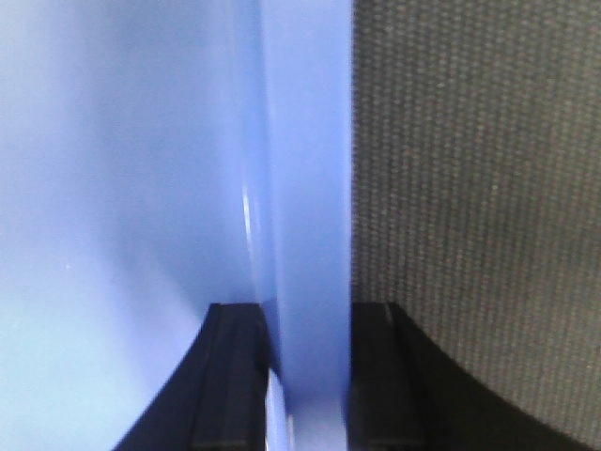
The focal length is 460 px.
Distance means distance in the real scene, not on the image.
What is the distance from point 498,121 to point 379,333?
5.8cm

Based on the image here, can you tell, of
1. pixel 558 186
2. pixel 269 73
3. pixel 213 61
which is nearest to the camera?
pixel 269 73

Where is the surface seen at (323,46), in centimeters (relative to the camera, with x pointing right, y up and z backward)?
(0.4, 2.6, -7.3)

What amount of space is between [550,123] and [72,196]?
0.380 feet

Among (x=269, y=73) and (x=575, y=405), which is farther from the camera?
(x=575, y=405)

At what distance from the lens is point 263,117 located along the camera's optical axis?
0.283 ft

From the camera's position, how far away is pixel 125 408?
0.396 ft

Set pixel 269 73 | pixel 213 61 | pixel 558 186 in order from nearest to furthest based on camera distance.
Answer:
pixel 269 73, pixel 213 61, pixel 558 186

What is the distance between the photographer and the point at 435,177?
0.383 feet

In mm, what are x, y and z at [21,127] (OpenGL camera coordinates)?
(-61, 18, -102)

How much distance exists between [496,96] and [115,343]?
0.112 m

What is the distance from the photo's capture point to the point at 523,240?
12.1 centimetres

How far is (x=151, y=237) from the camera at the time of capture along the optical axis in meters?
0.112

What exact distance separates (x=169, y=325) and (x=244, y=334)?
2.9cm

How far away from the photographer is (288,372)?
9.1 centimetres

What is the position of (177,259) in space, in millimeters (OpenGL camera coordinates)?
(-29, -12, -111)

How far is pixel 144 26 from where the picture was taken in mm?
98

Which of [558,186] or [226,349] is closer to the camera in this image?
[226,349]

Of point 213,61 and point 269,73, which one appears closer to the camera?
point 269,73

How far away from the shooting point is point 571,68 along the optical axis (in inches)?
4.20

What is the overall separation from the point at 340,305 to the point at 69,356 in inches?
2.98

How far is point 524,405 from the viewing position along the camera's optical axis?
0.453 ft

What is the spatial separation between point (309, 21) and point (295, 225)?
0.110 feet
